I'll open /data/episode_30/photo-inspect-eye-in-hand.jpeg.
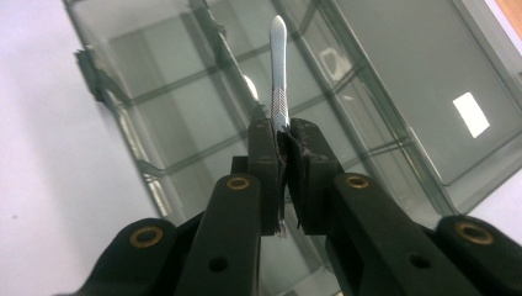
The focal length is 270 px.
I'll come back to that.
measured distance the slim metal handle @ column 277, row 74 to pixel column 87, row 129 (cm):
13
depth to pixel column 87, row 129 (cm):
16
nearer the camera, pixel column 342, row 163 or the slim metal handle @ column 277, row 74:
slim metal handle @ column 277, row 74
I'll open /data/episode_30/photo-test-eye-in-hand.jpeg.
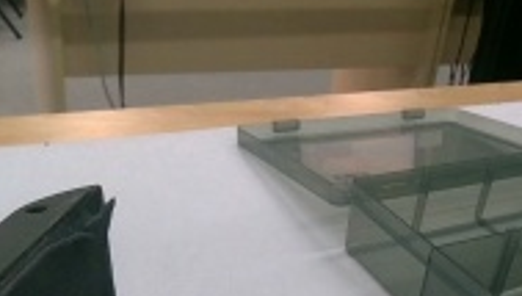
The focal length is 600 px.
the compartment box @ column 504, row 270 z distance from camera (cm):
27
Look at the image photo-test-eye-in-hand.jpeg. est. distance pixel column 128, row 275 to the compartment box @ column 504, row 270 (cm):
18
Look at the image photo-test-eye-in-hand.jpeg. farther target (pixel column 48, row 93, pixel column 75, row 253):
pixel column 48, row 93
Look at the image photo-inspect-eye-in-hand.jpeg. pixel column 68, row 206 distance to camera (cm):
15
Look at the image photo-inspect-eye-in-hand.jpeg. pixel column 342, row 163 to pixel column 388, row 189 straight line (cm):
3
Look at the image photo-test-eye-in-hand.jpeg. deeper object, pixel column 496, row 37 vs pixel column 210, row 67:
pixel column 210, row 67
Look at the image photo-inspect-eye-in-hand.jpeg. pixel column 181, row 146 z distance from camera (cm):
16
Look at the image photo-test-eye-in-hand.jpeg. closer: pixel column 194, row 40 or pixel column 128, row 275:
pixel column 128, row 275
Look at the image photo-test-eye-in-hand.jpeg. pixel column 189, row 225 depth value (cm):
32
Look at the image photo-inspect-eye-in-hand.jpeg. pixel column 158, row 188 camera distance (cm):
16
